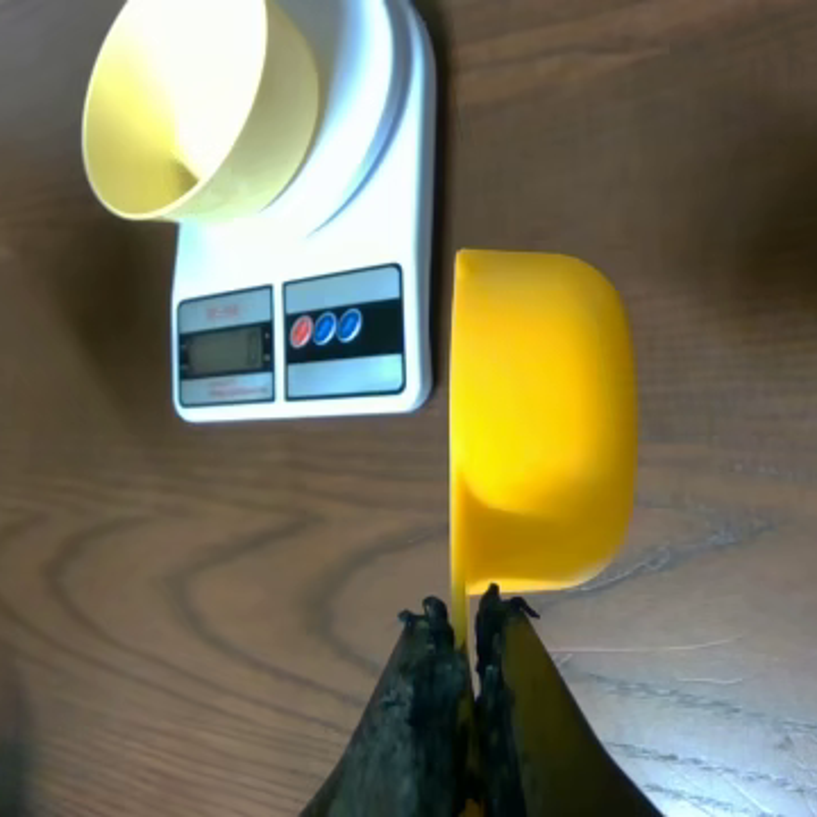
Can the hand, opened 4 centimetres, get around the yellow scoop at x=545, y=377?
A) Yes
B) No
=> A
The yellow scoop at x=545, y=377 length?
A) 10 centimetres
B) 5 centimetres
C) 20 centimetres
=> B
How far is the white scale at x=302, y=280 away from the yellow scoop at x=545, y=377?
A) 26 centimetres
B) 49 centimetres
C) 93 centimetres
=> A
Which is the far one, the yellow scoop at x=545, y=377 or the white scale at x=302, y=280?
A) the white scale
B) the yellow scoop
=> A
